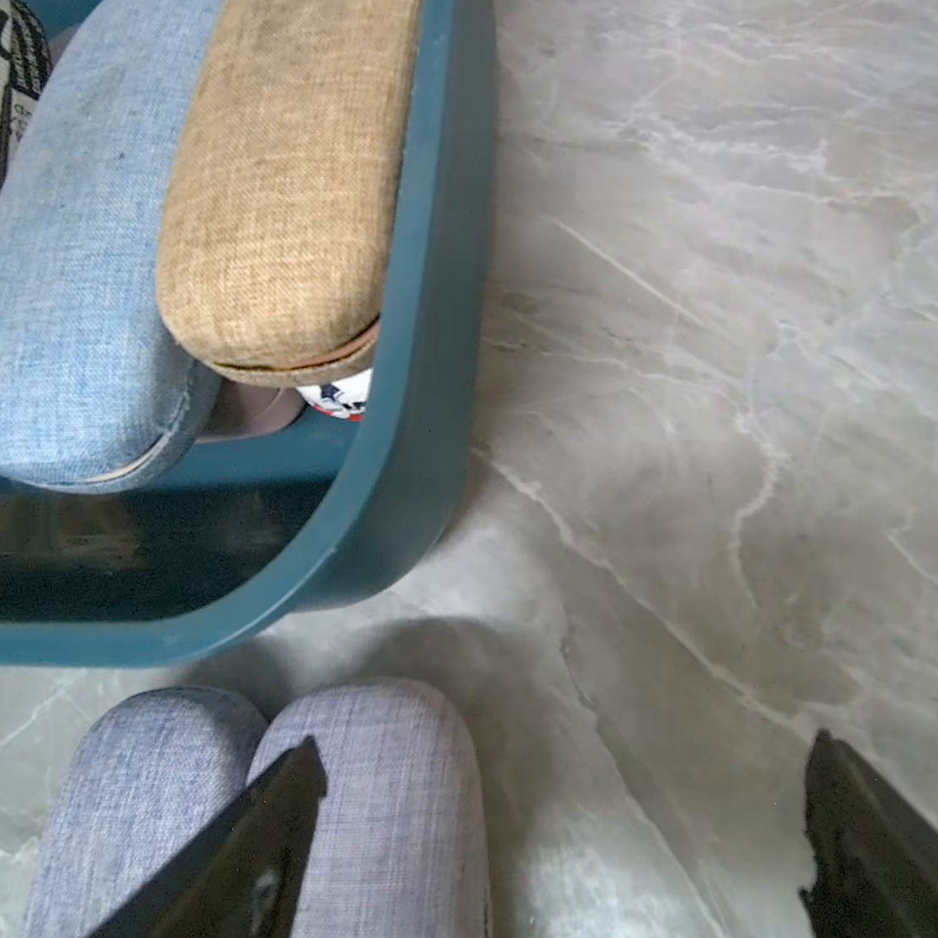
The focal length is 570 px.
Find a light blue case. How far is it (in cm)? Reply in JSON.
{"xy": [80, 397], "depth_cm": 13.1}
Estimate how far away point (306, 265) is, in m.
0.116
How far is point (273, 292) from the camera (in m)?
0.116
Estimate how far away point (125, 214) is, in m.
0.141
